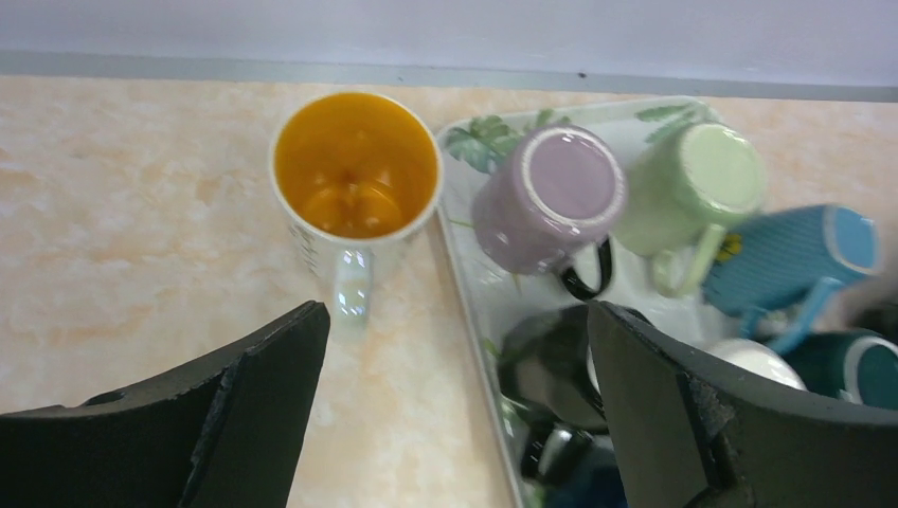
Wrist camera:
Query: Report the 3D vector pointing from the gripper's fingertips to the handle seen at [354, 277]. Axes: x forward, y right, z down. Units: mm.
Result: (79, -51, -7)
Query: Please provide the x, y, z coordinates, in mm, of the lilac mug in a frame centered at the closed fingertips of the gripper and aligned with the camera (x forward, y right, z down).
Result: (134, 56, -47)
